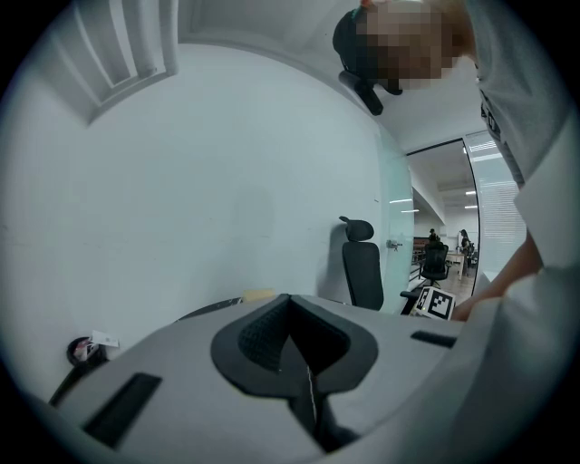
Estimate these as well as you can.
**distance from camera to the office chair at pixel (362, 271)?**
About 77.7 centimeters.

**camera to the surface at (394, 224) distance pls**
About 126.2 centimeters.

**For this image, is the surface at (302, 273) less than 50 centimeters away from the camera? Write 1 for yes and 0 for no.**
0

